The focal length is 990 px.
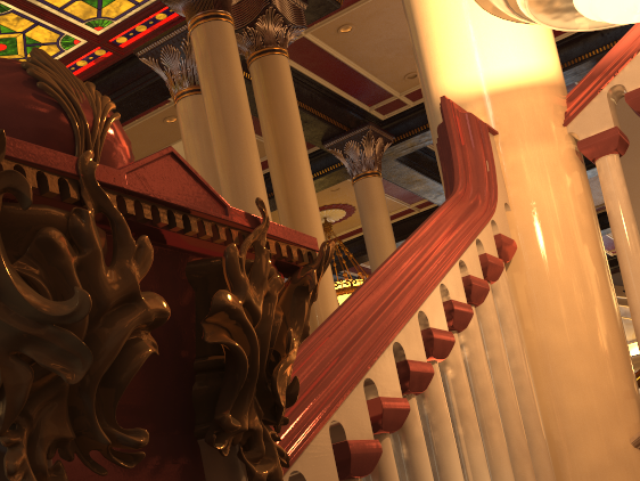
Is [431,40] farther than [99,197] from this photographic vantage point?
Yes

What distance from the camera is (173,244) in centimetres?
88

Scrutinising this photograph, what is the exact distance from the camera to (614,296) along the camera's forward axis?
2.42 metres

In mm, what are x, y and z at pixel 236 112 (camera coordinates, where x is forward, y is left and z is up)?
(7993, 664, 964)

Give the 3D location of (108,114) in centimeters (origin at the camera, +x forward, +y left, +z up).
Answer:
(95, 20, 11)

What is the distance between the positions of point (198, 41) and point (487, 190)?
20.4 ft

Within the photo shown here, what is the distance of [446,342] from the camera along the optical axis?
5.89 feet

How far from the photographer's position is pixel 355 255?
1735cm

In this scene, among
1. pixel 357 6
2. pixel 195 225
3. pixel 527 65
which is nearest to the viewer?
pixel 195 225

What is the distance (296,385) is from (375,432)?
56 centimetres

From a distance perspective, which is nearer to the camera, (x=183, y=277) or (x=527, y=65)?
(x=183, y=277)

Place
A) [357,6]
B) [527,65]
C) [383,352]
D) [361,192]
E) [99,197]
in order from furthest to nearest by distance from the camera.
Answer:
[361,192], [357,6], [527,65], [383,352], [99,197]

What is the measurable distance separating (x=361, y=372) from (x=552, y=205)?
1103 millimetres

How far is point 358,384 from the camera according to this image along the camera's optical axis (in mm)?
1453

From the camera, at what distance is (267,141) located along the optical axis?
345 inches

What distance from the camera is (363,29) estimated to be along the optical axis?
421 inches

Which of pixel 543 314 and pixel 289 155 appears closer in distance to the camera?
pixel 543 314

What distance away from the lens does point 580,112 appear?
2.50 metres

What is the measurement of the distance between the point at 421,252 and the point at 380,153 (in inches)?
414

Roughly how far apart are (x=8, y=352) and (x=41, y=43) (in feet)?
30.9

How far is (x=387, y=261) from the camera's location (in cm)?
181

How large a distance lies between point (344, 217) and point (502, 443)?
14.2m

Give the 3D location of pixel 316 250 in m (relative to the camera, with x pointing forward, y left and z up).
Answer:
(1.04, 0.00, -0.01)
